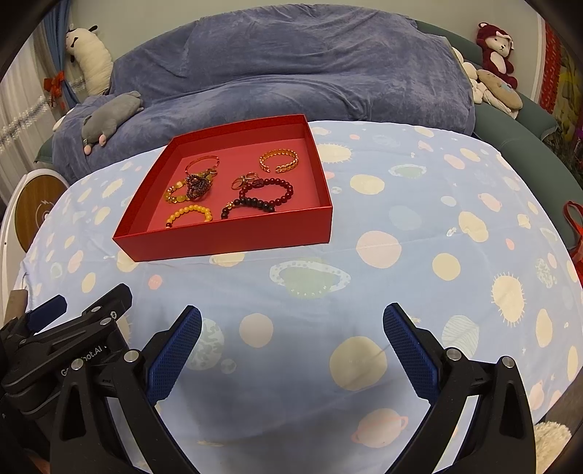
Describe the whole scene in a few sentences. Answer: A shallow red box holding several beaded bracelets and other small items sits on a table with a pale blue cloth covered in round and oval patterns. Black gripper fingers reach in from the bottom of the view, and another black robotic gripper is at the left. Behind the table is a green sofa with a grey-blue cover, with some stuffed toys on it.
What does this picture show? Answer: It shows a red box of beaded bracelets on a table with a light blue patterned cloth, with black robot grippers around it and a sofa behind.
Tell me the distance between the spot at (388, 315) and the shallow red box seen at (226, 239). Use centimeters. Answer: about 16.2cm
